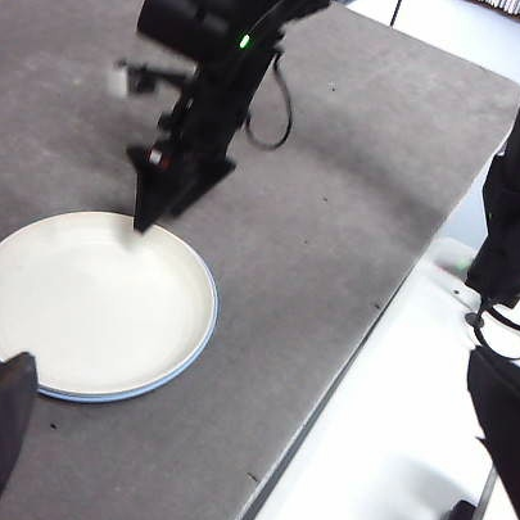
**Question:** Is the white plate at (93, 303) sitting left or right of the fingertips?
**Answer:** Left, judging by the image.

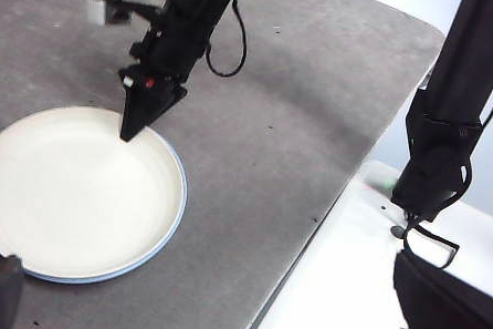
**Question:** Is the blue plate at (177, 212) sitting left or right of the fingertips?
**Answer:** Left, judging by the image.

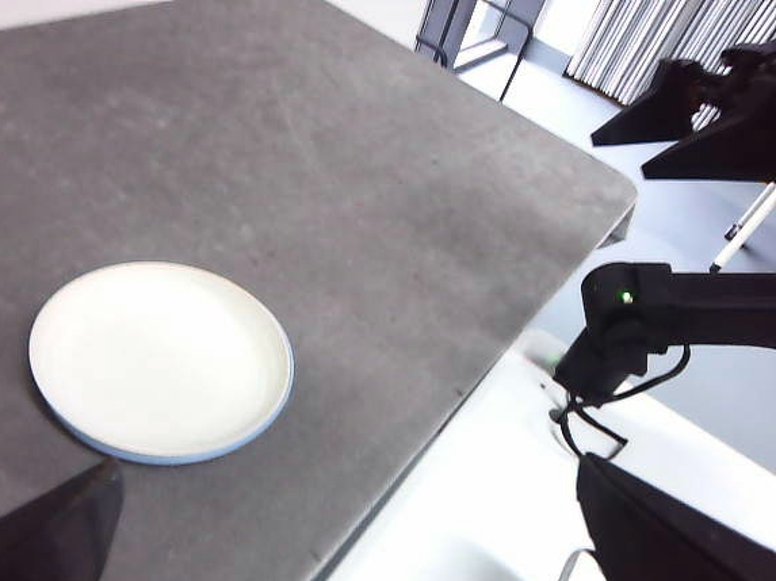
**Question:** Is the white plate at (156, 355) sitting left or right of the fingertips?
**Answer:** Left, judging by the image.

